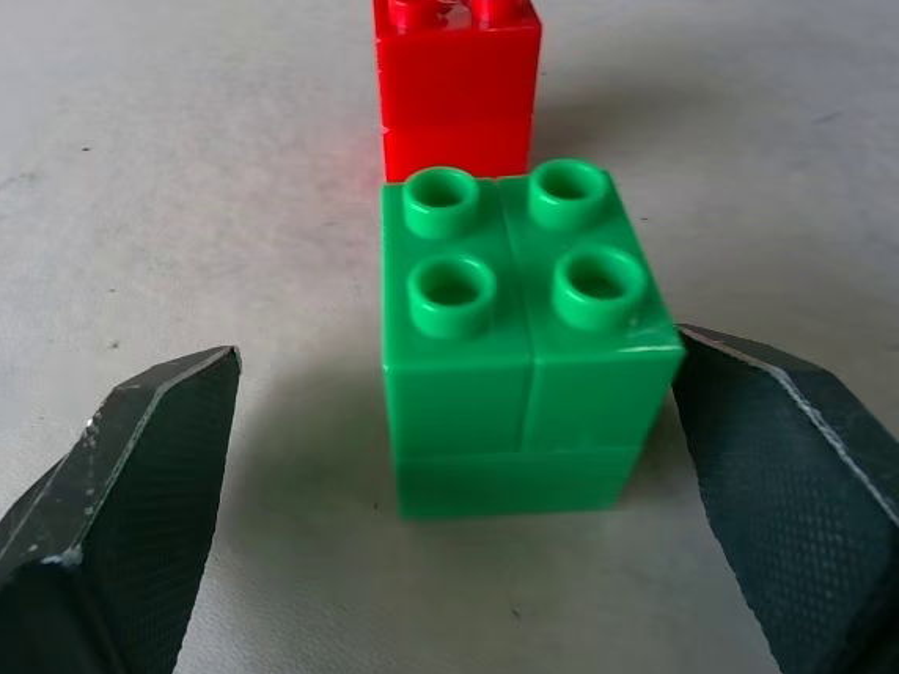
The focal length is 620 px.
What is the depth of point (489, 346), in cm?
6.9
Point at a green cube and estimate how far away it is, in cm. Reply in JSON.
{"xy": [533, 349], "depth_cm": 6.8}
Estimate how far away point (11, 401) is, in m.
0.11
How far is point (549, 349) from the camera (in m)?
0.07
